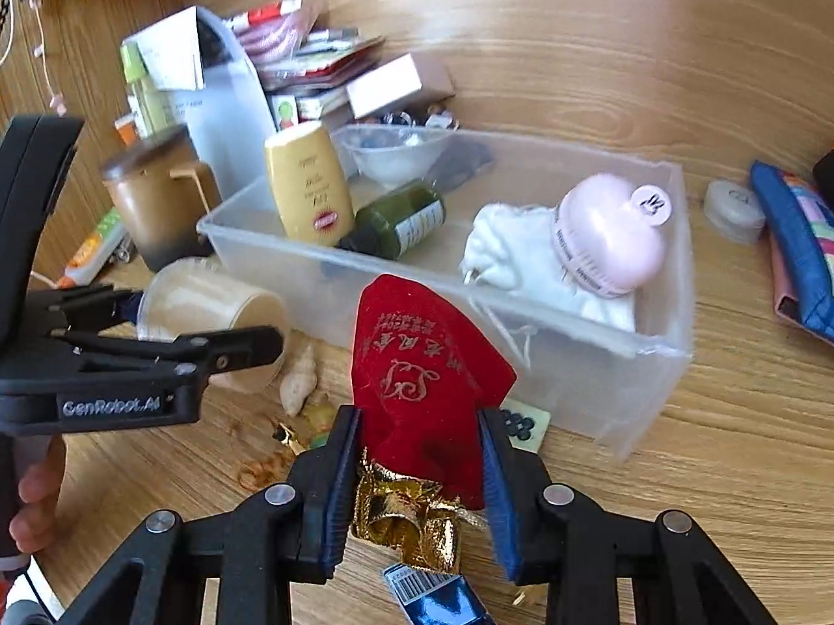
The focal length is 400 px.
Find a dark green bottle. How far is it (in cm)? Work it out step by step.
Position in the image: (401, 218)
Edges: (373, 201), (410, 247)
Apparent size = √((410 − 373)² + (247 − 201)²) = 59 px
Actual size ≈ 3.9 cm
Depth = focal length × actual size / apparent size = 400 × 3.9 / 59 = 26.4 cm
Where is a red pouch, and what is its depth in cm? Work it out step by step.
Position in the image: (426, 368)
Edges: (351, 371), (490, 407)
Apparent size = √((490 − 351)² + (407 − 371)²) = 144 px
Actual size ≈ 4.3 cm
Depth = focal length × actual size / apparent size = 400 × 4.3 / 144 = 11.9 cm
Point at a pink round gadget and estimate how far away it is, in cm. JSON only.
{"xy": [610, 244], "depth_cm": 16.7}
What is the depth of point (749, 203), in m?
0.24
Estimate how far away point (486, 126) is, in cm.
35.4
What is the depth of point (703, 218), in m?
0.28
